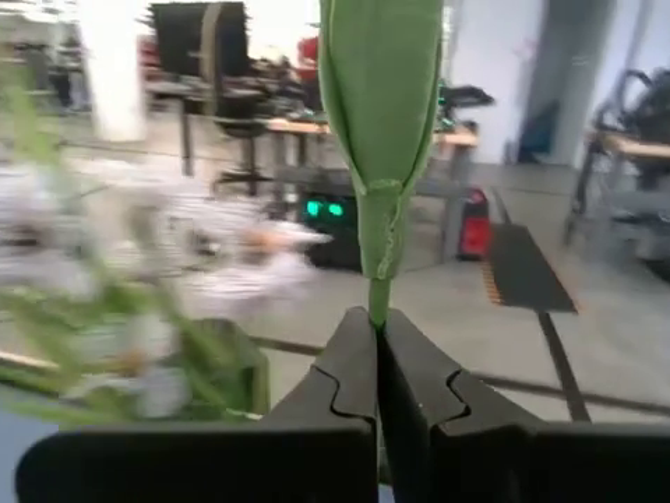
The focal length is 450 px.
- Determine whether the spot at x=219, y=99 or the spot at x=398, y=66 is closer to the camera.
[1] the spot at x=219, y=99
[2] the spot at x=398, y=66
- 2
- Please tell me the depth of the spot at x=515, y=259 as seen from the camera.
[1] 2.10 m
[2] 3.18 m
- 2
- Give me the depth of the spot at x=157, y=52.
[1] 3.06 m
[2] 32.10 m
[3] 6.70 m
[4] 14.67 m
- 1
